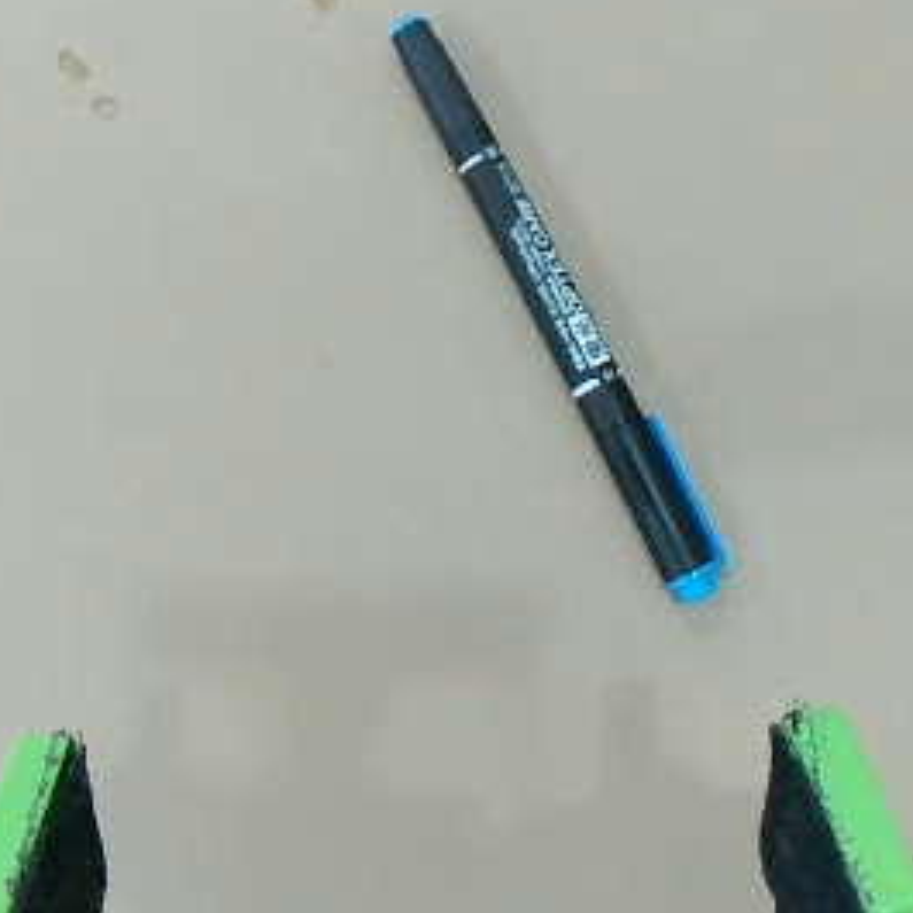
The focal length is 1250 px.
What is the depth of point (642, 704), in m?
0.239
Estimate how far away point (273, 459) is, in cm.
25.5
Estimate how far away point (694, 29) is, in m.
0.252
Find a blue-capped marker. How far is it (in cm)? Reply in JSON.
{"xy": [556, 304], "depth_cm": 24.1}
